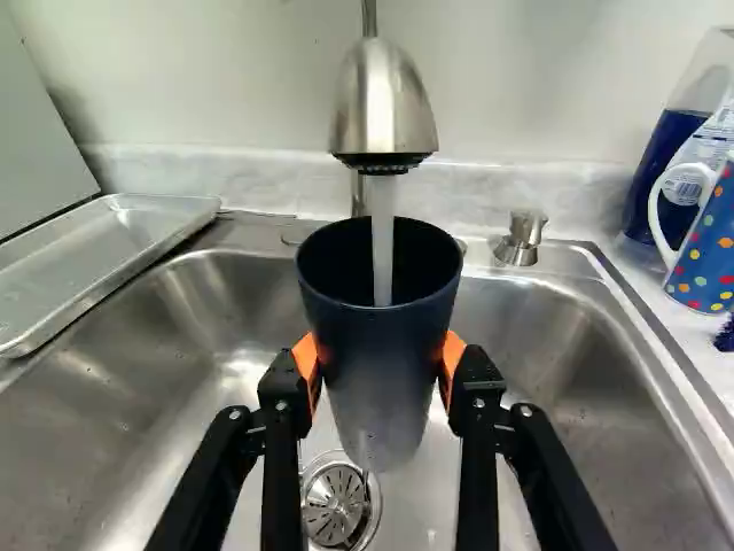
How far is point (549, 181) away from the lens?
0.375 metres

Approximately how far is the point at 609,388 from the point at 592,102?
338mm

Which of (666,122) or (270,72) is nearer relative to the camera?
(666,122)

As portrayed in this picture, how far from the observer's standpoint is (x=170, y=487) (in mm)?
336

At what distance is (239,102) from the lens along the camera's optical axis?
0.400 m

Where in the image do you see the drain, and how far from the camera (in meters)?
(335, 503), 0.341 meters

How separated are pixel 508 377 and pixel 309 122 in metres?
0.465

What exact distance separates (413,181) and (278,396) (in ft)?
1.195

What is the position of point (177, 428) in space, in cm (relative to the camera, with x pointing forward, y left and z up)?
(37.6, 27.7, -19.4)

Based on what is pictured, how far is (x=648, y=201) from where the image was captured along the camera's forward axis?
11.57 inches

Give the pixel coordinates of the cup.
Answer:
[384, 350]

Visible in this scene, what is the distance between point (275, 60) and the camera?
1.185 feet

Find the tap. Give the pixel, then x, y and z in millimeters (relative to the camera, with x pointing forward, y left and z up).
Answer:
(384, 103), at (116, -3, 78)

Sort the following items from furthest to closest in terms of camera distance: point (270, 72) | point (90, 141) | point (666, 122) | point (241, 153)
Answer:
1. point (90, 141)
2. point (241, 153)
3. point (270, 72)
4. point (666, 122)

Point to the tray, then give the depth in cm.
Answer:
(127, 246), 37.7 cm

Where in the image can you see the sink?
(86, 460)

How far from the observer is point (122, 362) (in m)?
0.311

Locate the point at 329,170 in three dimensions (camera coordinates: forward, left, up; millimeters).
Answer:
(418, 73, 179)

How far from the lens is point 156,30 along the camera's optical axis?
14.06 inches

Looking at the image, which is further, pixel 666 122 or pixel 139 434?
pixel 139 434

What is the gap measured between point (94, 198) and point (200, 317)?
0.306 meters

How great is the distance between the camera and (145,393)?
1.123ft
